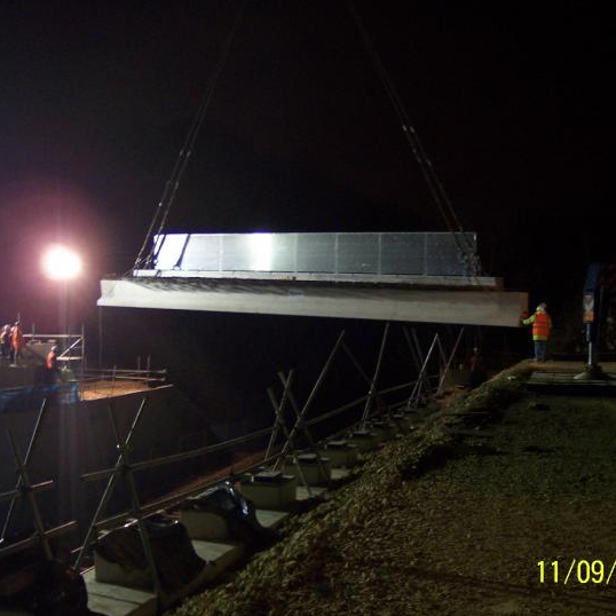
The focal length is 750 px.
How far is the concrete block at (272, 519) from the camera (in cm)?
849.2
